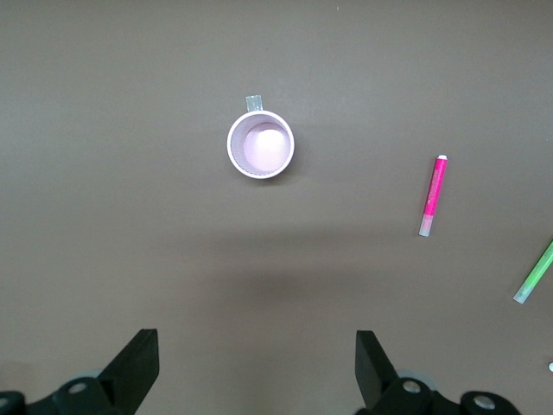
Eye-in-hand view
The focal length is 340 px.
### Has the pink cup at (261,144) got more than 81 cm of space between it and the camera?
No.

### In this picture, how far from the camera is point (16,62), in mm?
535

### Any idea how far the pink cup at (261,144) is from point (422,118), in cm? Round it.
26

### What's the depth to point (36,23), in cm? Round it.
52

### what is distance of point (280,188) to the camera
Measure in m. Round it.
0.55

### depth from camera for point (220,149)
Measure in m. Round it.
0.54

